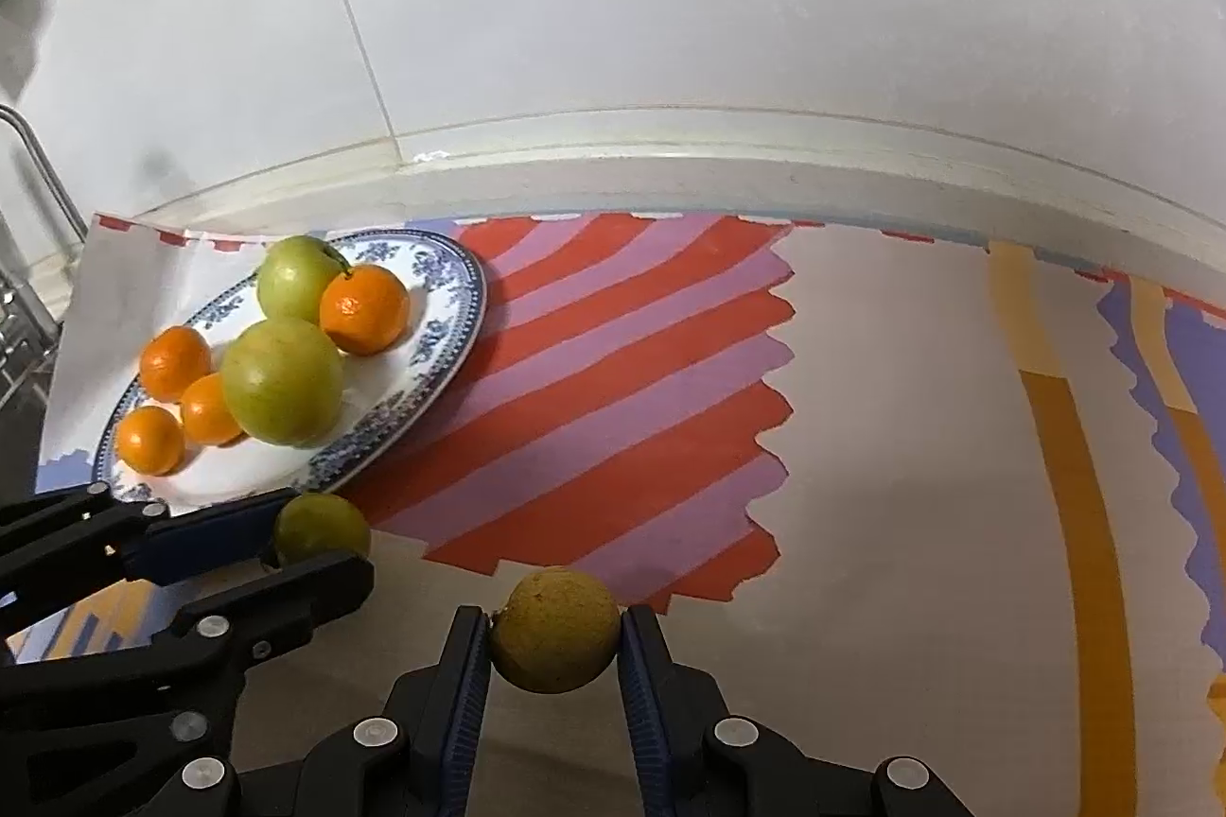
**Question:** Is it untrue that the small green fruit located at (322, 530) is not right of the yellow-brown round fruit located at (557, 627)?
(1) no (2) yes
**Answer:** (1)

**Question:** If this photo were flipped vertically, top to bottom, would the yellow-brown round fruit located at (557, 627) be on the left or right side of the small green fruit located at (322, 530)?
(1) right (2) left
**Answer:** (1)

